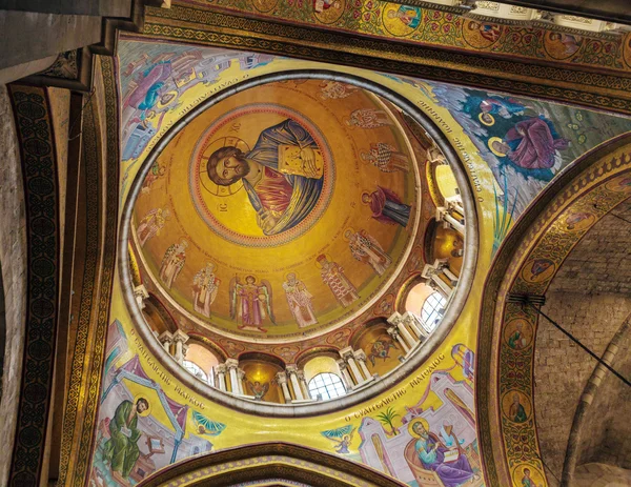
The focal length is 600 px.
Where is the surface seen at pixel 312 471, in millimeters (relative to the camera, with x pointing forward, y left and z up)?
(12930, 57, -4935)

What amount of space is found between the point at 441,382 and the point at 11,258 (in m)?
9.37

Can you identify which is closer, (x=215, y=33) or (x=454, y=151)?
(x=215, y=33)

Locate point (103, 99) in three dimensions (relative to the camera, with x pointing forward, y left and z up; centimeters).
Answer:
(847, 300, 204)

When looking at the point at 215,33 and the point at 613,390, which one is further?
the point at 613,390

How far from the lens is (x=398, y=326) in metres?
15.3

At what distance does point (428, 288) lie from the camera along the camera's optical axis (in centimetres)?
1529

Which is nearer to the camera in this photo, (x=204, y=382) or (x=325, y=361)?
(x=204, y=382)

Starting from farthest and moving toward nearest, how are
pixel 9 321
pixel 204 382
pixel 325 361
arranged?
pixel 325 361 → pixel 204 382 → pixel 9 321

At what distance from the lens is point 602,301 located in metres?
12.4

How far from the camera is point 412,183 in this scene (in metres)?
16.1

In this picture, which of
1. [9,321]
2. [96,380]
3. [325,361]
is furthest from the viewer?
[325,361]

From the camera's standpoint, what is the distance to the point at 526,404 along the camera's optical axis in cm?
1227

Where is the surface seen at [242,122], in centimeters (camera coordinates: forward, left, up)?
(1730, 211, 350)

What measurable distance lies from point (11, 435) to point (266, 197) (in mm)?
11689

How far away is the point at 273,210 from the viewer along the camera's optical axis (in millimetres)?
18359

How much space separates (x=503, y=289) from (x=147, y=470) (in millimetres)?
7924

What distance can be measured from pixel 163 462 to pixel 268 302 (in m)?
6.28

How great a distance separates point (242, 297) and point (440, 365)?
6570 mm

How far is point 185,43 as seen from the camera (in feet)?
25.8

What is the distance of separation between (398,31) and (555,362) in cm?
776

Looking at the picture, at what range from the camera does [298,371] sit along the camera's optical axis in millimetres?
15586

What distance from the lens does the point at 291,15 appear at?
26.3 feet
